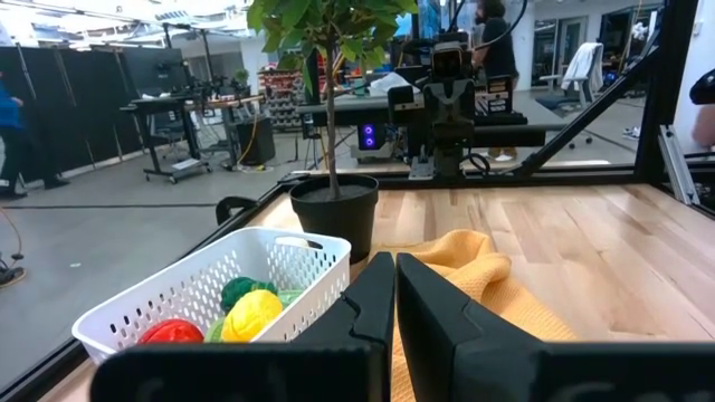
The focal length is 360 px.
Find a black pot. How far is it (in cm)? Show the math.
Pixel: (341, 218)
Endpoints: (298, 214), (373, 220)
Apparent size = √((373 − 298)² + (220 − 214)²) = 75 px
True size ≈ 10.4 cm
Depth = focal length × true size ÷ apparent size = 360 × 10.4 ÷ 75 = 49.9 cm
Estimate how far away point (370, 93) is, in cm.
137.4
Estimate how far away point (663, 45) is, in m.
0.616
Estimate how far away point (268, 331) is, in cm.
24.5
